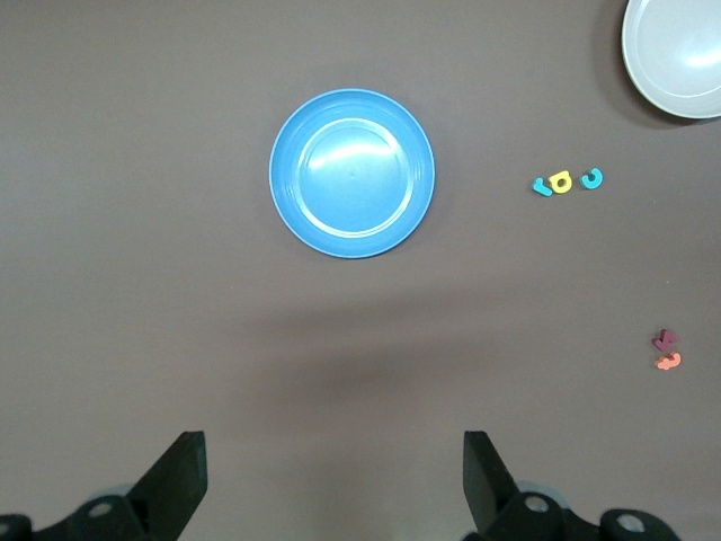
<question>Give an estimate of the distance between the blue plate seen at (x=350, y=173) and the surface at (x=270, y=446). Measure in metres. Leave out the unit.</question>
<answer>0.387</answer>
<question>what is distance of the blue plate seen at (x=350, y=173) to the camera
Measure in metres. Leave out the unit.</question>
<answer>0.539</answer>
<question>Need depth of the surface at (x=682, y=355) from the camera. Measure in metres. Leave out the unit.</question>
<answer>0.579</answer>
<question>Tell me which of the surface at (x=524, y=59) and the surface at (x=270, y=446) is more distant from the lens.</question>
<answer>surface at (x=270, y=446)</answer>
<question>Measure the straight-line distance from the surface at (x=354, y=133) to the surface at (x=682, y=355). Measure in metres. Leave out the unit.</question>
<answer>0.522</answer>
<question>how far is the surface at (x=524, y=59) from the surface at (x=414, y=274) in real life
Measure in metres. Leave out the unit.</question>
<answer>0.292</answer>
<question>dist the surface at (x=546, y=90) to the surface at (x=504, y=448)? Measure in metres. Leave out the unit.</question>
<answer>0.470</answer>
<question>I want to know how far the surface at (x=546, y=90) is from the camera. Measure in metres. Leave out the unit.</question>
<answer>0.527</answer>
